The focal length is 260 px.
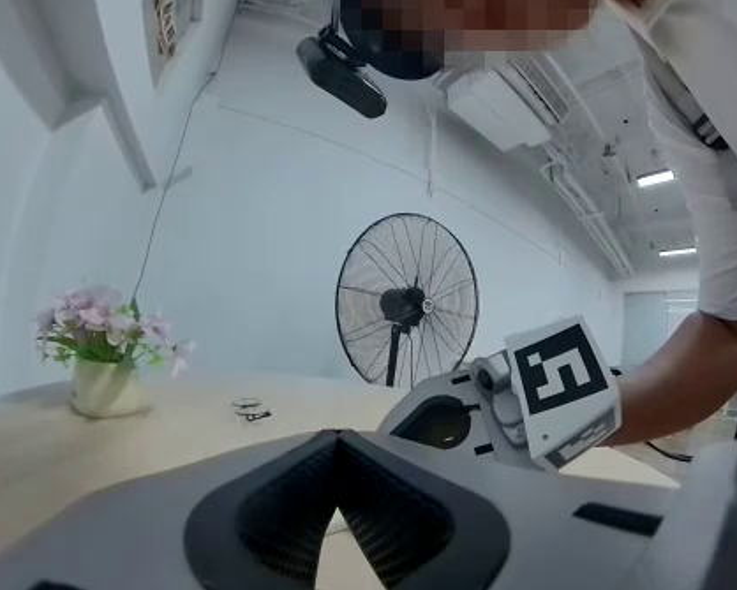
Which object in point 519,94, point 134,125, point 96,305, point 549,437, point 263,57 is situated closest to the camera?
point 549,437

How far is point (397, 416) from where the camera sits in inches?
8.88

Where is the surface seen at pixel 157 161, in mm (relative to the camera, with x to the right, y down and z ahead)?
(-939, -622, 906)

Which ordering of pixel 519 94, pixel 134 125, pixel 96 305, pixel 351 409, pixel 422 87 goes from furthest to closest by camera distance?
pixel 422 87 > pixel 519 94 > pixel 134 125 > pixel 351 409 > pixel 96 305

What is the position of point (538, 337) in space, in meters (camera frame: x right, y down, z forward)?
(0.127, 0.031, 0.182)

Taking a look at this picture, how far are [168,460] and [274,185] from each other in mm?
1482

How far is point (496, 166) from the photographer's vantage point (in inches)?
100.79

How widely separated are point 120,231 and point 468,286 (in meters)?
1.560

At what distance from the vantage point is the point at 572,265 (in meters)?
3.527

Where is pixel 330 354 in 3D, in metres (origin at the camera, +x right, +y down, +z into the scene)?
(-0.222, 0.358, 1.538)

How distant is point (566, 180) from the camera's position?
97.12 inches

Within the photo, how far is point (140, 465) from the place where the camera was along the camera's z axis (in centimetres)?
18.5

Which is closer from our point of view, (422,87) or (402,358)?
(402,358)

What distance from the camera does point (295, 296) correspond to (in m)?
1.444

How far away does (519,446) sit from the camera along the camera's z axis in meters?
0.160

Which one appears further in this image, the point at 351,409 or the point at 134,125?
the point at 134,125

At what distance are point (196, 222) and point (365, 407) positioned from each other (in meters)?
1.245

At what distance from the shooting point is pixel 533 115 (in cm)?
185.5

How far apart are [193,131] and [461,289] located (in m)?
1.645

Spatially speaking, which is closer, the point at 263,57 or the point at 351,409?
the point at 351,409

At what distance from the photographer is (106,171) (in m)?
0.578

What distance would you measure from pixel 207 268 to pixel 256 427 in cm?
112.0

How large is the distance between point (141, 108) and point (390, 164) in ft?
5.207
